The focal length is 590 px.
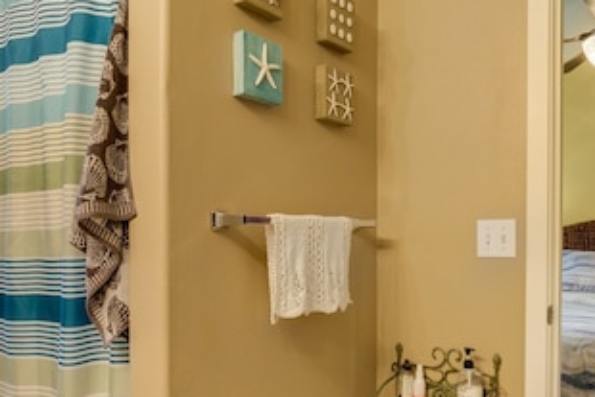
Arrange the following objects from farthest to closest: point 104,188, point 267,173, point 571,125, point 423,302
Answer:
point 571,125
point 423,302
point 267,173
point 104,188

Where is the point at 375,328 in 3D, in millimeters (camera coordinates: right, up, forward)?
(266, -457, 2017)

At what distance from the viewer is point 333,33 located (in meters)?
1.80

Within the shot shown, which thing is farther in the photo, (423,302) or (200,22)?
(423,302)

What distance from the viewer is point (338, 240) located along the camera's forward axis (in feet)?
5.54

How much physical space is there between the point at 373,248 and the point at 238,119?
2.46ft

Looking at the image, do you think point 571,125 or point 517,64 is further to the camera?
point 571,125

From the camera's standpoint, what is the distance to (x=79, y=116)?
1.60 m

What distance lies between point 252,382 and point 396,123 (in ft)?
3.31

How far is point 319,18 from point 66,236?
0.97 m

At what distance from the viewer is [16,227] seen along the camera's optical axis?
1.71 m

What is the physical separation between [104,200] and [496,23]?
1276 millimetres

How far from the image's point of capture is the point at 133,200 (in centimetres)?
137

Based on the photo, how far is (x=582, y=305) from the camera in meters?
3.84

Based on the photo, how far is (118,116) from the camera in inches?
56.9

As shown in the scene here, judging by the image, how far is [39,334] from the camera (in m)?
1.65

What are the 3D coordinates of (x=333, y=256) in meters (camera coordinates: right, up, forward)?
(0.10, -0.17, 1.66)

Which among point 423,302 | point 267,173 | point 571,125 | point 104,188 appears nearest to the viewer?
point 104,188

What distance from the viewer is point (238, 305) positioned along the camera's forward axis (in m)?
1.49

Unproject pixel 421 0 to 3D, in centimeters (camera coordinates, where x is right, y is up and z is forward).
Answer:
(40, 64, 202)

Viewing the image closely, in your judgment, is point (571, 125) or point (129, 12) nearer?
point (129, 12)

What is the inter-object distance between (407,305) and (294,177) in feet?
2.08

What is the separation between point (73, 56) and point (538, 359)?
61.7 inches
